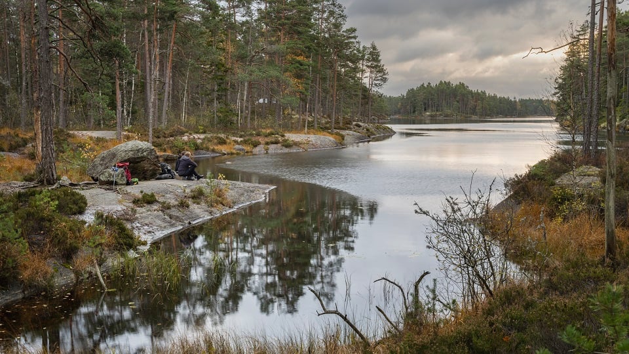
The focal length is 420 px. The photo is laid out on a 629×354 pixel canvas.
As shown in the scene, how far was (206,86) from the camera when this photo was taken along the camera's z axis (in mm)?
69875

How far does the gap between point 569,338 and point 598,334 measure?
2305mm

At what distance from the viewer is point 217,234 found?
13680 mm

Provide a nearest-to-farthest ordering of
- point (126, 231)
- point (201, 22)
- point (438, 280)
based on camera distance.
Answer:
point (438, 280) < point (126, 231) < point (201, 22)

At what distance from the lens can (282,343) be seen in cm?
639

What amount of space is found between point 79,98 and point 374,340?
4542 cm

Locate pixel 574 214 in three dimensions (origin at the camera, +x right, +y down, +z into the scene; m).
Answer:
(7.69, 1.10, 12.47)

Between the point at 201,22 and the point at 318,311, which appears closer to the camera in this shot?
the point at 318,311

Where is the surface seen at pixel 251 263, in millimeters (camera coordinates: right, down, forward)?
(-1643, 2240, 10945)

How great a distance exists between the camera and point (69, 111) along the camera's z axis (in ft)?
152

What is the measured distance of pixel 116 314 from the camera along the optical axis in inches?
310

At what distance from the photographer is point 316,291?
9.11 metres

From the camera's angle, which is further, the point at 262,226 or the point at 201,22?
the point at 201,22

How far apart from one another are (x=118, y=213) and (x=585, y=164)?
754 inches

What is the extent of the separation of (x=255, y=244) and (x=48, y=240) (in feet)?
17.2

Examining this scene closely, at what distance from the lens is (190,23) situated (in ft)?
120

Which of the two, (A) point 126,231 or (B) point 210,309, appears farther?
(A) point 126,231

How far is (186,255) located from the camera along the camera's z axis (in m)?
11.2

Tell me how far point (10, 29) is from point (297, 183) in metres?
45.9

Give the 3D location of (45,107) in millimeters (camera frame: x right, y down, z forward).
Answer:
(-9237, -2374, 14461)

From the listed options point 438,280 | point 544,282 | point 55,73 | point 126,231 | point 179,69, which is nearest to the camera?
point 544,282

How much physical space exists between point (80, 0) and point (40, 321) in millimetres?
12288

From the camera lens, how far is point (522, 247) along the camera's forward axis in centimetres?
1037
